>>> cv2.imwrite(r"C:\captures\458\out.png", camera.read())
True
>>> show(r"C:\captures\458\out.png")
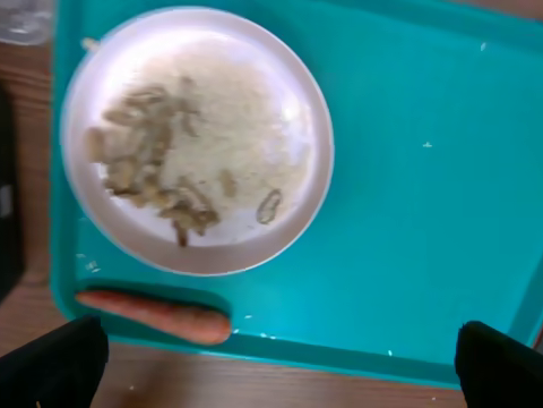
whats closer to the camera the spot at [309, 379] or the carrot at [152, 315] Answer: carrot at [152, 315]
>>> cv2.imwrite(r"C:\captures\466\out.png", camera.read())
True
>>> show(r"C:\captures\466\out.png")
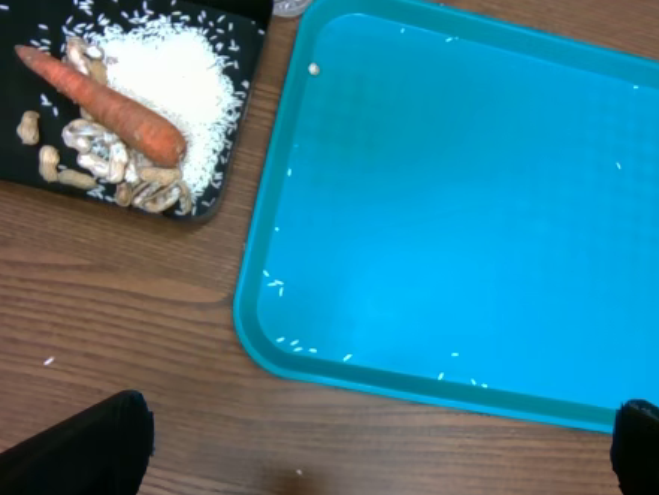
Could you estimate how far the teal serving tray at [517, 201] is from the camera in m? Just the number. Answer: 0.368
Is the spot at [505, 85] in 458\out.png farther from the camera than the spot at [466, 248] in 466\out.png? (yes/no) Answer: no
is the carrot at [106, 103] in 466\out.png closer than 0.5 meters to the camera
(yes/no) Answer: yes
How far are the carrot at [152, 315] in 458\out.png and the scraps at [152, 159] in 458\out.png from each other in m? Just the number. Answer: 0.126
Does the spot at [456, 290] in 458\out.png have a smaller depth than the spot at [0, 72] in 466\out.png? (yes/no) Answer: yes
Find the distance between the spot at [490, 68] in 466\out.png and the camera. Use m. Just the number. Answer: 0.386
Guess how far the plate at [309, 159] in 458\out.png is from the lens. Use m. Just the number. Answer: 0.273
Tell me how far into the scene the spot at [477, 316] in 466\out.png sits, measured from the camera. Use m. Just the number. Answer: 0.352
